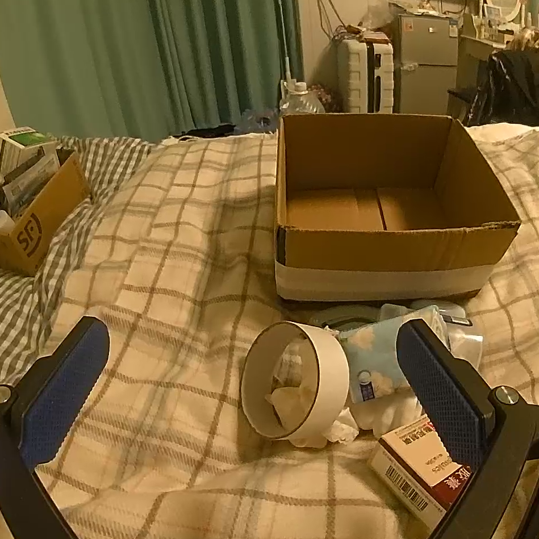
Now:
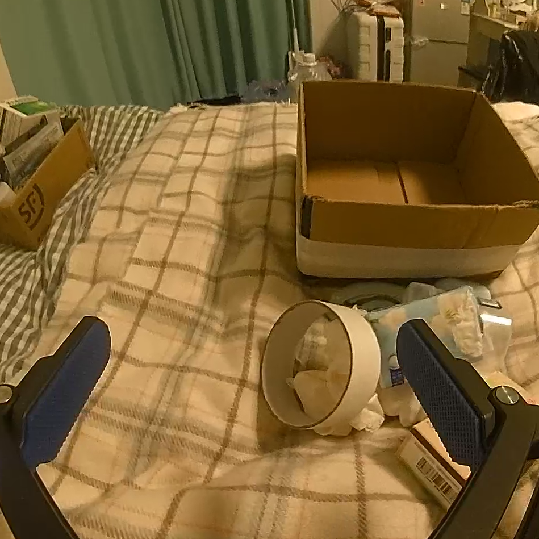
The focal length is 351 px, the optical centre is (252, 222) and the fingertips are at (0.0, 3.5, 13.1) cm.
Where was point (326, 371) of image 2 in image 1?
[299, 388]
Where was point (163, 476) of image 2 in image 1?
[148, 482]
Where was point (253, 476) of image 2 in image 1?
[230, 481]
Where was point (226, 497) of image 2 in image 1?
[204, 499]
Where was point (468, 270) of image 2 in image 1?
[443, 291]
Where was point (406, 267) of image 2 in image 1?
[382, 289]
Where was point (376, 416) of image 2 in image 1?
[350, 429]
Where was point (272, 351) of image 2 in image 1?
[250, 369]
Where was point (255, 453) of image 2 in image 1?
[235, 463]
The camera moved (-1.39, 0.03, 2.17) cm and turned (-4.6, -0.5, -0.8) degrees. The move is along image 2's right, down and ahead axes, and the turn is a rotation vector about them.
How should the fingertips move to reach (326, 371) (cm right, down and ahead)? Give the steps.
In image 1: (299, 388)
Lens distortion: large, but it mostly cancels out here
Corrected for the turn = (299, 388) rotated by (4.6, 0.5, 0.8) degrees = (298, 356)
Parallax in x = 298 − 326 = -28 px
Pixels from centre = 298 − 252 = 46 px
Depth = (focal length × move right − pixels from centre × move ahead) / parallax = (351 × (-1.39) − 46 × 2.17) / (-28) = (-487.89 − 99.82) / (-28) = -587.71 / (-28) = 21.0 cm
Right of the camera ≈ 4.8 cm
Down from the camera ≈ 9.7 cm
Offset = (right, down, depth) − fingertips = (4.8, 9.7, 21.0) − (0.0, 3.5, 13.1) = (4.8, 6.2, 7.9) cm
Would the fingertips close on that exact spot? no
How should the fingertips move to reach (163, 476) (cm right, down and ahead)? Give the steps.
In image 1: (148, 482)
Lens distortion: too large to triangulate
Depth by eye ≈ 15.9 cm
Right of the camera ≈ -5.1 cm
Down from the camera ≈ 14.8 cm
Offset = (right, down, depth) − fingertips = (-5.1, 14.8, 15.9) − (0.0, 3.5, 13.1) = (-5.1, 11.3, 2.8) cm
Would the fingertips close on that exact spot? no
